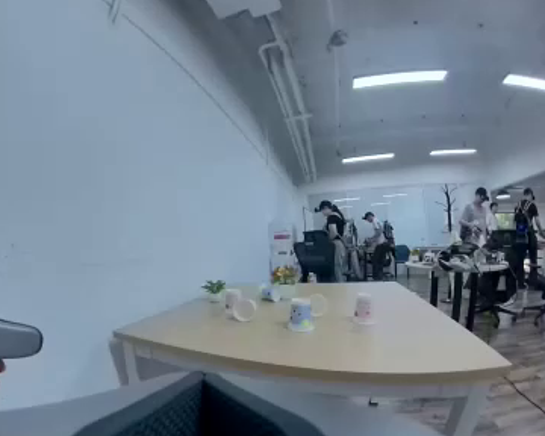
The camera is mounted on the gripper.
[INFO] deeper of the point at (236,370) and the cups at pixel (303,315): the cups at pixel (303,315)
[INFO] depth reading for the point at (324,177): 19.9 feet
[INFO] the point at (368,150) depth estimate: 18.8 feet
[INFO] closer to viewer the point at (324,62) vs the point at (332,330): the point at (332,330)
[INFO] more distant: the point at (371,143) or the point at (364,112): the point at (371,143)
